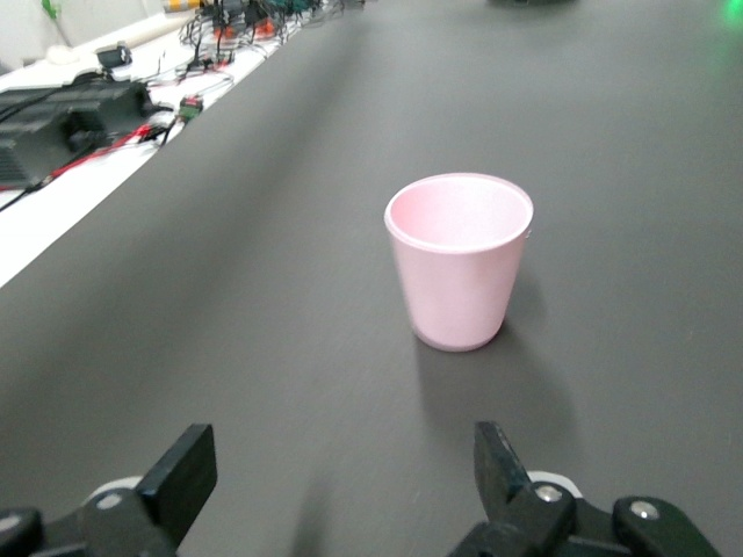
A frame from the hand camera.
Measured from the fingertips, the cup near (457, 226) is 0.16 m away.
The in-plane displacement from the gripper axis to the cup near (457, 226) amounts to 0.06 m right and 0.09 m up.
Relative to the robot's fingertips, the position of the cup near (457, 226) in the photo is higher.
